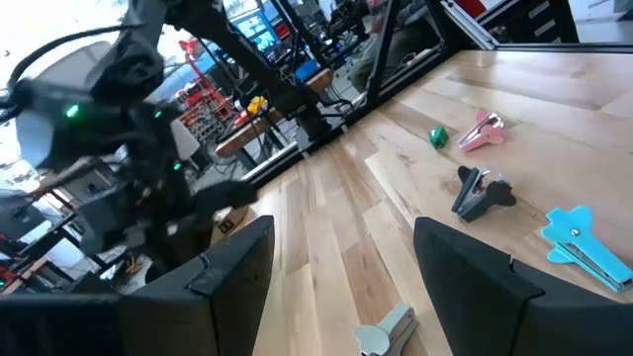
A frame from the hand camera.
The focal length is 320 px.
(1) How far apart are the jaw tips and the pink staple remover?
(A) 90 mm
(B) 140 mm
(C) 339 mm
(D) 218 mm
Solution: C
